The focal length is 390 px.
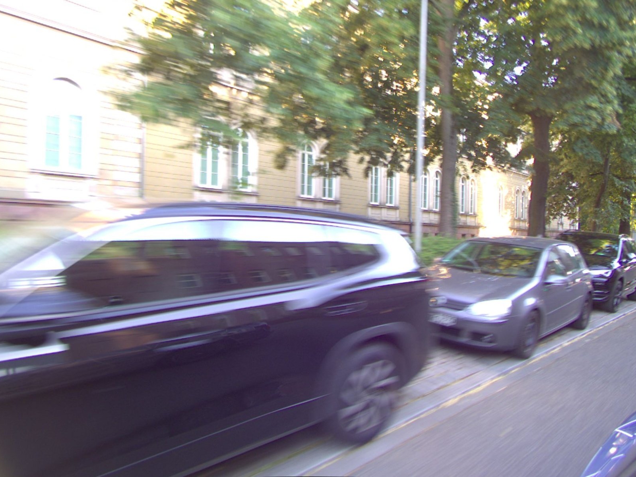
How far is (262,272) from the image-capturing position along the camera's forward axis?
11.8 ft

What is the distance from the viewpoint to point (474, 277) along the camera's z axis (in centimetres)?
534

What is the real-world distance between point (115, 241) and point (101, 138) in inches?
614

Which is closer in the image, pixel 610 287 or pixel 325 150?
pixel 610 287

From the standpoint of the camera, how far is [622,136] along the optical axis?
17210 mm

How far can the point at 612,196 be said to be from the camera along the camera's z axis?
24.6 meters

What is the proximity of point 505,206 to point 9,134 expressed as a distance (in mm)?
41548

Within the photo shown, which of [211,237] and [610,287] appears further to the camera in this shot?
[610,287]

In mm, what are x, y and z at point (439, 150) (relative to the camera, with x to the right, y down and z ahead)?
(4147, -2893, 13590)

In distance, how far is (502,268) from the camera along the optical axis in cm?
575

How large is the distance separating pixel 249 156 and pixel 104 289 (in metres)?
18.1

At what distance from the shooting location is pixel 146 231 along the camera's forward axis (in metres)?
2.05

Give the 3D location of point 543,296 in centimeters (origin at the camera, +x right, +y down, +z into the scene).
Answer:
(289, 72, 512)

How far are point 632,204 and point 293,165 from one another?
20.5 meters

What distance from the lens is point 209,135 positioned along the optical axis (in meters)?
5.69

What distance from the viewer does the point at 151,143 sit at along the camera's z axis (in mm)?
16971

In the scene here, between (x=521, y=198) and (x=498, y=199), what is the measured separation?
621cm

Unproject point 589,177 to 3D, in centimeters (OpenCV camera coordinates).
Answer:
(1769, -381, 2604)

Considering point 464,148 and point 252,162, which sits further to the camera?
point 252,162

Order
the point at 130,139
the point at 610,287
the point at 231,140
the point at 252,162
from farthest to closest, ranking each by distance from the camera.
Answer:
the point at 252,162 > the point at 130,139 > the point at 610,287 > the point at 231,140

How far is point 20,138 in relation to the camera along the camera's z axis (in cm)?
1339

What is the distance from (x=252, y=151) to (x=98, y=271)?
1815cm

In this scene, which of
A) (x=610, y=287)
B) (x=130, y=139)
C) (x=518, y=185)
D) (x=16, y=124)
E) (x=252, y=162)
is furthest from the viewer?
(x=518, y=185)
